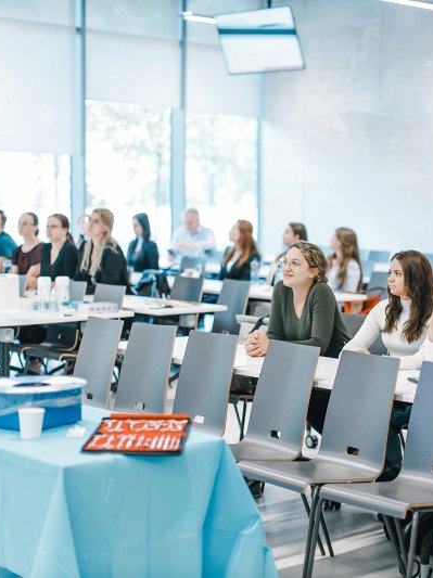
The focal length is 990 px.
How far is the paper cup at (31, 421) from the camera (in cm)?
326.2
